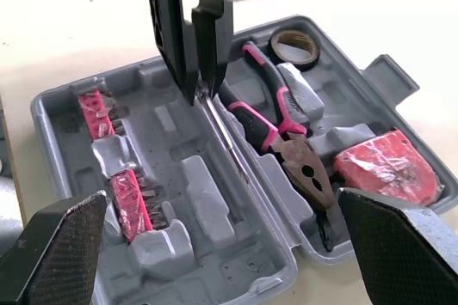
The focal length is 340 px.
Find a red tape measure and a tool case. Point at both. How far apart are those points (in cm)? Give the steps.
Red tape measure: pixel (388, 168), depth ~ 22.1 cm
Tool case: pixel (236, 252), depth ~ 20.7 cm
Difference across the image ~ 11.5 cm
Depth difference = 22.1 - 20.7 = 1.4 cm
Total distance = sqrt(difference across the image**2 + depth difference**2) = sqrt(11.5**2 + 1.4**2) = 11.6 cm
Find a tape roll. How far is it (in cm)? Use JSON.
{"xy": [277, 50], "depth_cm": 28.8}
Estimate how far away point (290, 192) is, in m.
0.220
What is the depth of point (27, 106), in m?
0.279
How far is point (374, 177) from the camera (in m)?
0.218
